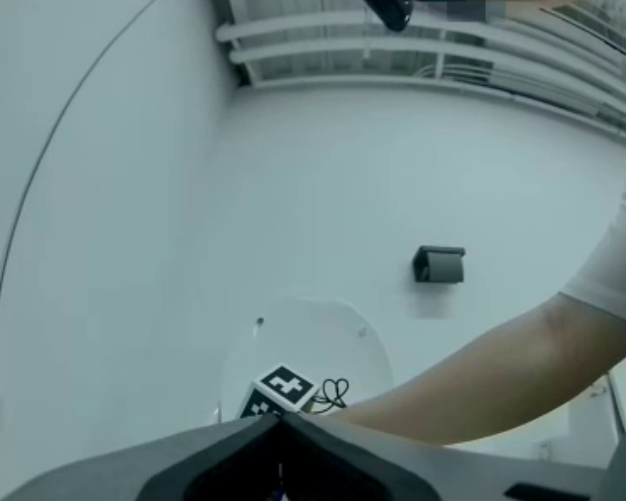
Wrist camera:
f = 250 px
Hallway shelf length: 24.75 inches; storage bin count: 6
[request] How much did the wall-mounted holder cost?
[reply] Can't tell from the photo.
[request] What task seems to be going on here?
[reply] Someone seems to be reaching toward a white, rounded fixture that looks like a toilet, perhaps to handle or clean something there, though the exact task isn't clear.
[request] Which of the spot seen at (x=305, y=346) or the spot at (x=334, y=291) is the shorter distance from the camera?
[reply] spot seen at (x=305, y=346)
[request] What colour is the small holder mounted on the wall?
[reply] The holder on the wall is black.
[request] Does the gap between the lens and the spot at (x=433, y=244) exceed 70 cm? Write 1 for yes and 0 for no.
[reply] 1
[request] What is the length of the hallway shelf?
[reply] The hallway shelf is 24.75 inches long.
